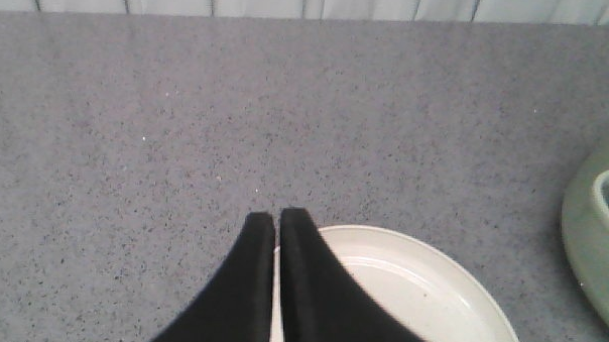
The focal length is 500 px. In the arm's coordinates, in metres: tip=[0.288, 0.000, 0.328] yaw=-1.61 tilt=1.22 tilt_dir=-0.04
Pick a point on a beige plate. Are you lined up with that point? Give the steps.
Beige plate: at (449, 301)
Going straight down, the gripper lands: below the picture
Gap right in the picture ≈ 0.136 m
Gap up in the picture ≈ 0.113 m
Picture right, in the arm's axes = (cos(yaw), sin(yaw)) = (cos(-1.61), sin(-1.61)) = (-0.039, -0.999)
Picture up, in the arm's axes = (-sin(yaw), cos(yaw)) = (0.999, -0.039)
Move = gap right × picture right + gap up × picture up = 0.136 × (-0.039, -0.999) + 0.113 × (0.999, -0.039) = (0.108, -0.140) m
New position = tip + move = (0.288, 0.000) + (0.108, -0.140) = (0.396, -0.140) m
Distance to move = √(0.108² + (-0.140)²) = 0.177 m
Lined up (within 0.02 m)? 0.177 ≥ 0.02, so no
